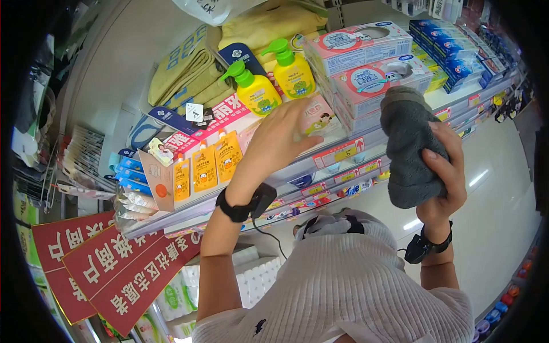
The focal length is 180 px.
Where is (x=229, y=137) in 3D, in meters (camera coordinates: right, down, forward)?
(-0.122, -0.081, 0.392)

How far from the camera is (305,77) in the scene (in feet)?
0.970

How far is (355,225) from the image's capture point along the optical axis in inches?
15.54

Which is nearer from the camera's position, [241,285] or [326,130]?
[326,130]

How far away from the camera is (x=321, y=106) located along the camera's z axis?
0.319 metres

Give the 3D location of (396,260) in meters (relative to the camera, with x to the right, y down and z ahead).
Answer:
(0.232, 0.180, 0.266)

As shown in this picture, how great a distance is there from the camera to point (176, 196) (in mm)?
421

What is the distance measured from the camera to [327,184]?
1.926 feet

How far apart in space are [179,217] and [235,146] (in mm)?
278

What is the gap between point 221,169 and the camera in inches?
14.92

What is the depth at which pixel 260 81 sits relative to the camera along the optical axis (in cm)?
28.9

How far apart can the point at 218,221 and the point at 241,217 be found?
0.132ft

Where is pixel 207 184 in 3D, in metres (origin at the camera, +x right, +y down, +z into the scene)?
(-0.176, 0.030, 0.390)

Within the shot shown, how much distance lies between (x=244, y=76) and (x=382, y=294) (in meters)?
0.388

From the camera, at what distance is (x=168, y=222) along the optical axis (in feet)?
1.504

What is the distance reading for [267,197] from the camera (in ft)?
0.983

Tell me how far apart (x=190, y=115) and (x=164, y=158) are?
17.8 centimetres

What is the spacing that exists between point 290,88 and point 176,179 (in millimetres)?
381

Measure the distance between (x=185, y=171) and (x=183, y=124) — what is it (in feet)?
0.433
